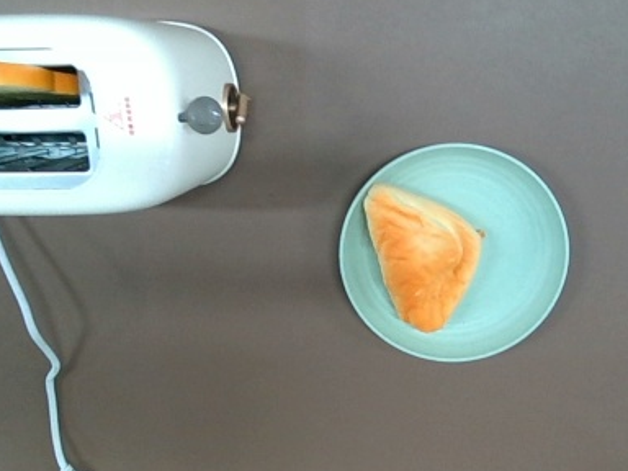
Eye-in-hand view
* **lens-to-grey round knob @ (203, 115) distance:** 42.0cm
* **sensor-to-point (367, 208) distance:** 53.5cm
* **point (241, 71) distance from lens:** 55.5cm
* **camera-to-point (0, 447) distance:** 69.5cm
